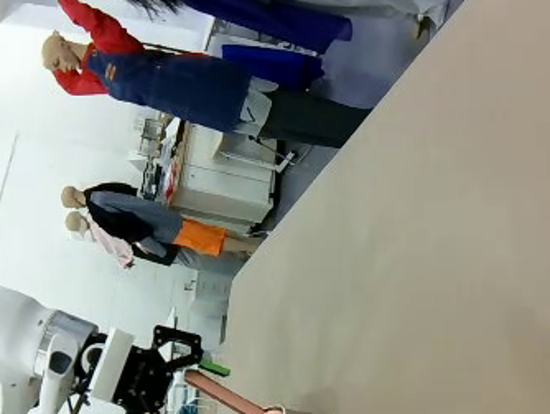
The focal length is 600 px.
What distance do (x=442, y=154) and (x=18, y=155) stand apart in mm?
4854

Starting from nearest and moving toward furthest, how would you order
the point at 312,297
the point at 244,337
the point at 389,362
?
the point at 389,362, the point at 312,297, the point at 244,337

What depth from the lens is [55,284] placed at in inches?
185.57

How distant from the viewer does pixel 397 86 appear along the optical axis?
67.1cm

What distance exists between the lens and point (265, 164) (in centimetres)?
432.4

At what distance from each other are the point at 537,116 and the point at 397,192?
0.23 m

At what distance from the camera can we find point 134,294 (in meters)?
4.93

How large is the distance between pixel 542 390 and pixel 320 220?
0.52 m

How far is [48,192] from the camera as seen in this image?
4816 millimetres

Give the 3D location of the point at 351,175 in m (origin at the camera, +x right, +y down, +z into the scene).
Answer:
(0.098, -0.041, 0.764)

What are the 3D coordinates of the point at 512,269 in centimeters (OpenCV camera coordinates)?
(16.9, 4.1, 40.0)

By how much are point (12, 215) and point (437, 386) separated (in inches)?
189.71

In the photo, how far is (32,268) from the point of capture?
15.326 ft

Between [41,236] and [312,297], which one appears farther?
[41,236]

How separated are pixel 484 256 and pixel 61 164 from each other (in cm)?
489.4

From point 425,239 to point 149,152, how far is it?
423.0cm

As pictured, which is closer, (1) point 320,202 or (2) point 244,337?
(1) point 320,202

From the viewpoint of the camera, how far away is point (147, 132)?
4557mm

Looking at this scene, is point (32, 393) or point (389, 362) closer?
point (389, 362)

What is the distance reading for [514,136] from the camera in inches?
17.03

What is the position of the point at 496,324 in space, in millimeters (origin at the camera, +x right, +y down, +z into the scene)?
(160, 81, 405)

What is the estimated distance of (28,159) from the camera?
15.743 ft

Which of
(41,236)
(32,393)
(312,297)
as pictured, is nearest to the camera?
(32,393)
